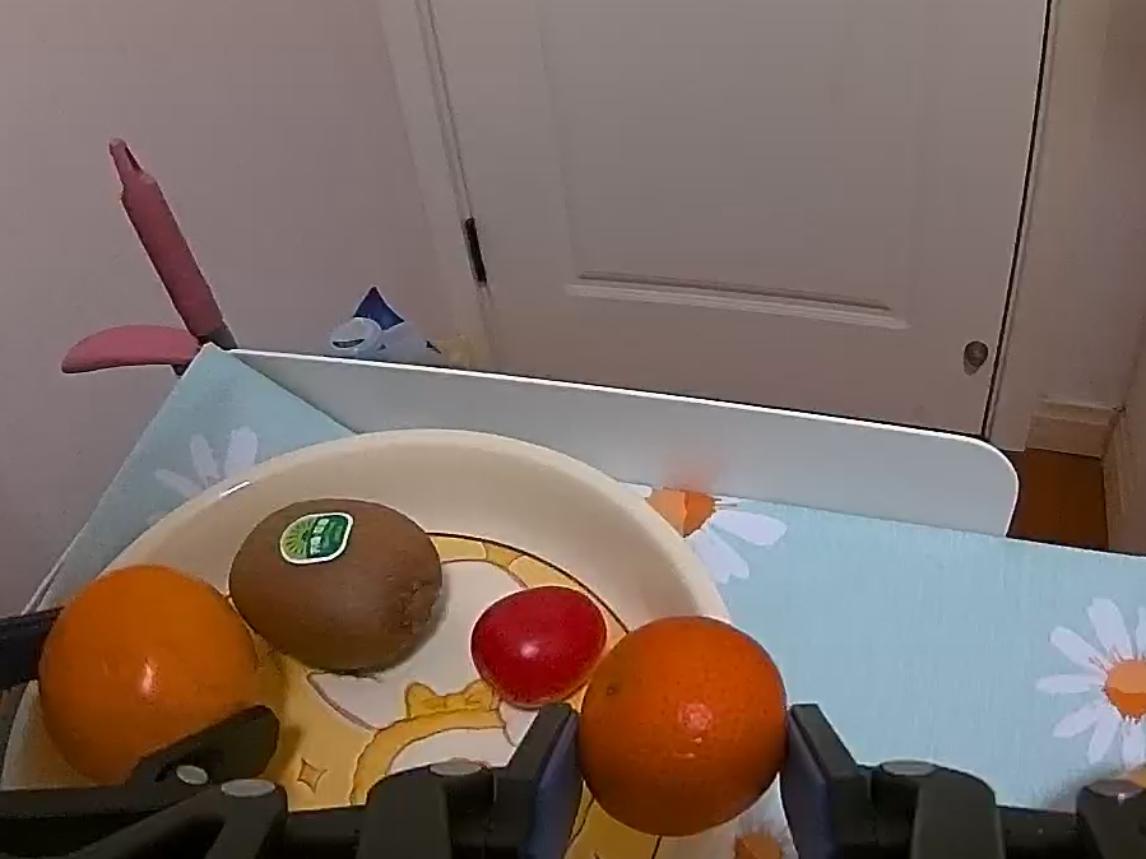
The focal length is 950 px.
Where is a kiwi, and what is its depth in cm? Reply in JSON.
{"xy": [338, 583], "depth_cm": 23.6}
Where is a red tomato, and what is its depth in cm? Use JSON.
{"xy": [536, 640], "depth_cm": 23.4}
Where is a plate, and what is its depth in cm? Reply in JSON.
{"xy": [515, 514], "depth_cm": 27.6}
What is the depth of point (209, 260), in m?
0.894
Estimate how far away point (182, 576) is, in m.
0.223
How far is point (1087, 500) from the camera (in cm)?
128.1
